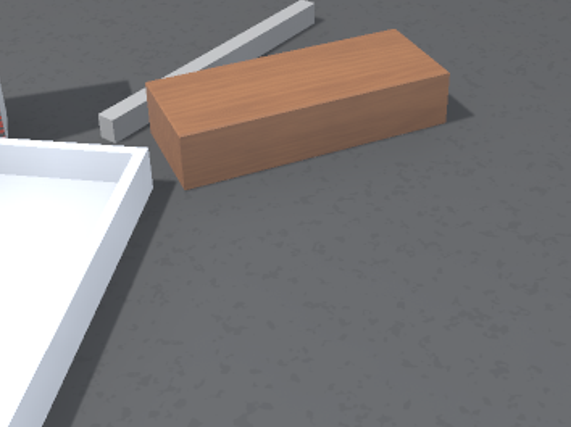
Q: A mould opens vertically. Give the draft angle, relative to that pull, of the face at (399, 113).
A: About 0°.
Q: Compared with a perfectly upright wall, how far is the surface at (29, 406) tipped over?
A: About 0°.
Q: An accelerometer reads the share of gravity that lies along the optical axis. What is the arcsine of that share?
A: About 37°.
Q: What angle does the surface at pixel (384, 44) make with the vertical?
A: About 90°.
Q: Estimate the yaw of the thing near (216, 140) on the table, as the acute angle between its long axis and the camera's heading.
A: About 67°.
